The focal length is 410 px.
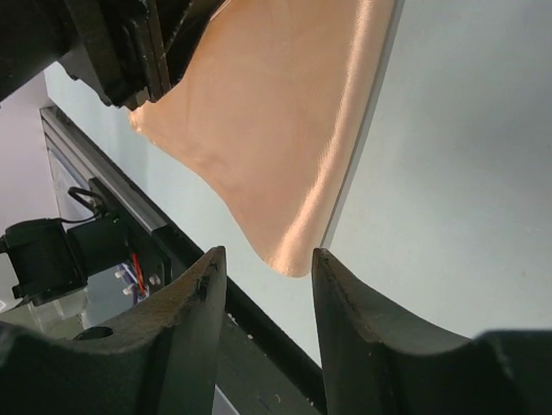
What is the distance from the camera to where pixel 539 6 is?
0.14 meters

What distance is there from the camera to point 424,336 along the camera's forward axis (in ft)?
0.23

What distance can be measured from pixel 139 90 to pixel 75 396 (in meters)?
0.15

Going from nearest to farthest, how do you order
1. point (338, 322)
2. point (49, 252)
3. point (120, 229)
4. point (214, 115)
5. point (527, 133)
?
point (338, 322) → point (527, 133) → point (214, 115) → point (49, 252) → point (120, 229)

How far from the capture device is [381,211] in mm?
219

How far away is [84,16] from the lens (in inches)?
5.20

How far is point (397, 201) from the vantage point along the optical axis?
209 millimetres

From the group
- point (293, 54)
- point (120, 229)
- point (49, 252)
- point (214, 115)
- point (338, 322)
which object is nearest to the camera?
point (338, 322)

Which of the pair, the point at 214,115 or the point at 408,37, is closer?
the point at 408,37

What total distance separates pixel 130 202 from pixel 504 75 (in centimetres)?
42.5

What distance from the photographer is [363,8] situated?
18.8cm

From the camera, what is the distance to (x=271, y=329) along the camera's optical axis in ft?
1.16

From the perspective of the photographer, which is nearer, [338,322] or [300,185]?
[338,322]

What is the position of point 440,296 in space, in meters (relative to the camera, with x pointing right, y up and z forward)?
(0.083, -0.045, 0.207)

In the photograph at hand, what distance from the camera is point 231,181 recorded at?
1.010 feet

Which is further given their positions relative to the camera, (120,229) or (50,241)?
(120,229)

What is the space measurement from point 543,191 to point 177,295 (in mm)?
142

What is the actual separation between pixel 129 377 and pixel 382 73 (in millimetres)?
180

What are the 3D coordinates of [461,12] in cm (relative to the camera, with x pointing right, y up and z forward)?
(7.2, 7.6, 15.9)

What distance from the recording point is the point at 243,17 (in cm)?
25.0

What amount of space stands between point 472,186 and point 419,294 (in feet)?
0.22

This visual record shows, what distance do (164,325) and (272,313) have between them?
266mm

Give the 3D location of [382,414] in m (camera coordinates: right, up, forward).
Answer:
(0.016, -0.031, 0.060)
